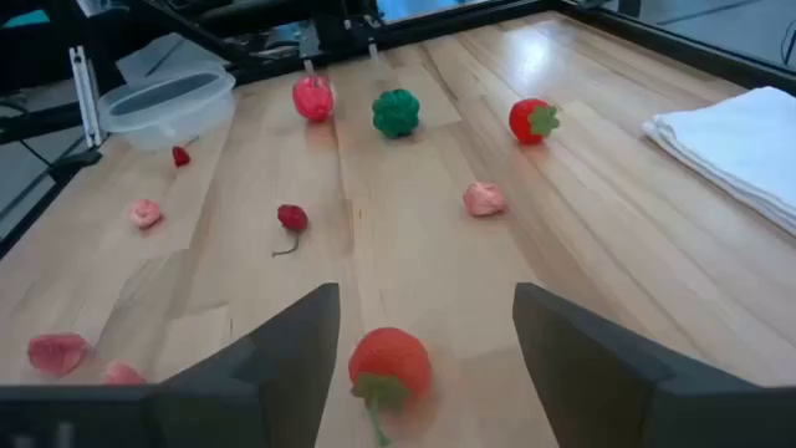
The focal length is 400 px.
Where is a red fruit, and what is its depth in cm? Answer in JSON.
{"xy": [314, 100], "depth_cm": 46.0}
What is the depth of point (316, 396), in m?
0.08
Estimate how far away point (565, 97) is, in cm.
42.0
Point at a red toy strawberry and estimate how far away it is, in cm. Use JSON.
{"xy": [531, 117], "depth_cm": 34.4}
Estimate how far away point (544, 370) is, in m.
0.09
